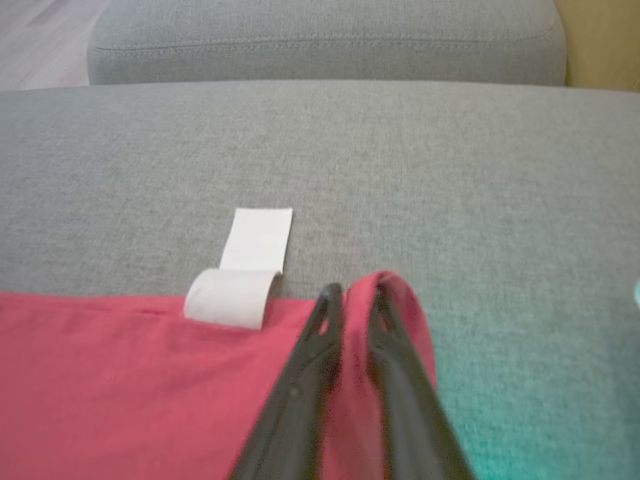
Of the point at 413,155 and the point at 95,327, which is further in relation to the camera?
the point at 413,155

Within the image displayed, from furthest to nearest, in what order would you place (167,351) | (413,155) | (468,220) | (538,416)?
1. (413,155)
2. (468,220)
3. (167,351)
4. (538,416)

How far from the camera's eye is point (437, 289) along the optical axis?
0.382 feet

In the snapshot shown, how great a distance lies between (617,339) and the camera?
0.10m

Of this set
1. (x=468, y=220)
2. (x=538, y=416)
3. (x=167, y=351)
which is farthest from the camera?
(x=468, y=220)

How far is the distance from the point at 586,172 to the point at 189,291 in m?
0.18

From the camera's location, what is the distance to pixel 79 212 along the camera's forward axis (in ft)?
0.52

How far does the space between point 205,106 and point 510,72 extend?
0.29 m

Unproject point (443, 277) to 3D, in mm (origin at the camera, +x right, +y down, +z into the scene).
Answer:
(46, 14, 119)

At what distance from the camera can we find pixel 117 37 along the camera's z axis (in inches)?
14.78

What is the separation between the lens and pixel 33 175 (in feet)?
0.60

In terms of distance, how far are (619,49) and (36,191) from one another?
46.4cm

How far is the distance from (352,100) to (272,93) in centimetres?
5.4

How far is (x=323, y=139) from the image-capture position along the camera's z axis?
179mm

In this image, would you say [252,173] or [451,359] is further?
[252,173]

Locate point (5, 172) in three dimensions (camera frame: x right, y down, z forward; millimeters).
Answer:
(-170, -36, 189)

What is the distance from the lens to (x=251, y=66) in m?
0.35

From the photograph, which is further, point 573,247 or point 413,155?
point 413,155

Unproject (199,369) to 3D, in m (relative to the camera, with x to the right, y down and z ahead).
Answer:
(-0.038, 0.041, 0.105)

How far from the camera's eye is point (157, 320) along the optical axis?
0.12 metres

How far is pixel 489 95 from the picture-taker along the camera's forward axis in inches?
8.11

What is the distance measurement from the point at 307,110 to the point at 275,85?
0.05 meters

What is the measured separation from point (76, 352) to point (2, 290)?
0.05 metres
